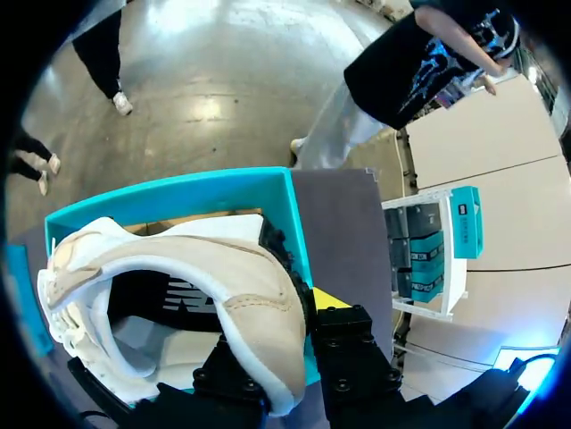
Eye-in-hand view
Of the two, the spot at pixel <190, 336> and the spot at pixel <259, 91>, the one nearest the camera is the spot at pixel <190, 336>.
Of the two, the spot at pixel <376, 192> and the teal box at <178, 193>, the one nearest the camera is the teal box at <178, 193>.
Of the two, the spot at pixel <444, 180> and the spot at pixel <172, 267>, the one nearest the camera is the spot at pixel <172, 267>.
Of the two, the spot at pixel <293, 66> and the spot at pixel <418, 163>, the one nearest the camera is the spot at pixel <293, 66>.
